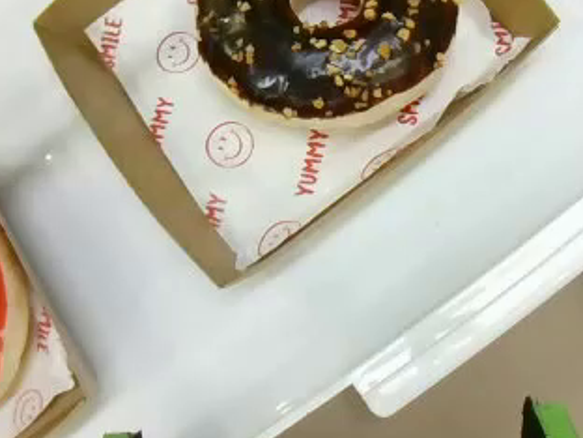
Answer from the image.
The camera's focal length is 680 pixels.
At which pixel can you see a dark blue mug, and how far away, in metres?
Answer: No dark blue mug visible.
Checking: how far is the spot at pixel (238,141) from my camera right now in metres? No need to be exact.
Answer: 0.25 meters.
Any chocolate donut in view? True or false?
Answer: True.
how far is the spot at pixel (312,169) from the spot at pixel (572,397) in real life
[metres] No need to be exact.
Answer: 0.12 meters.
